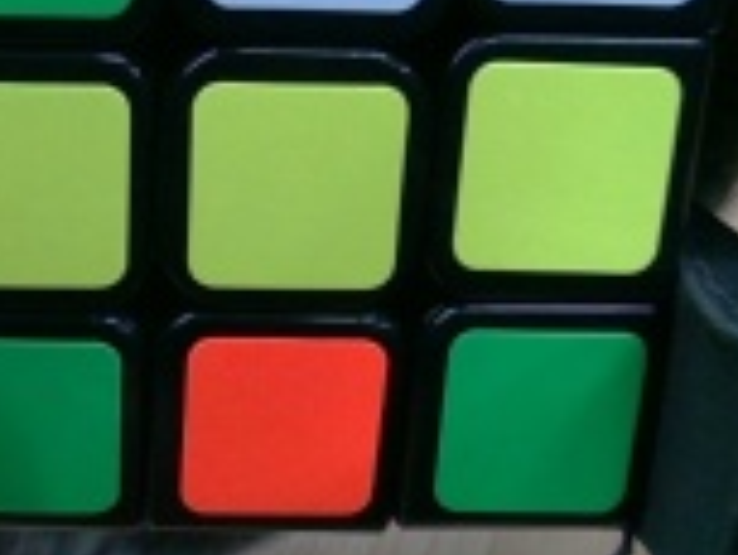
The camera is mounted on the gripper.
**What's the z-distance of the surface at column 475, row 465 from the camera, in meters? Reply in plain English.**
The camera is separated from the surface at column 475, row 465 by 0.089 m.

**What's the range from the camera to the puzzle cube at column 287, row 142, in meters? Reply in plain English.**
In camera coordinates, the puzzle cube at column 287, row 142 has a depth of 0.079 m.

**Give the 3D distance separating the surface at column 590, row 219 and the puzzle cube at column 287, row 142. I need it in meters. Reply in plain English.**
The distance of the surface at column 590, row 219 from the puzzle cube at column 287, row 142 is about 0.024 m.

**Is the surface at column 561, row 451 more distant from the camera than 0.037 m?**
yes

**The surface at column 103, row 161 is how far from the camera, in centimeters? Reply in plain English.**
The surface at column 103, row 161 has a depth from the camera of 7.7 cm.

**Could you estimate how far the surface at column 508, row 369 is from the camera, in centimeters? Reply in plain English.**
Looking through the camera, the surface at column 508, row 369 is about 8.7 cm away.

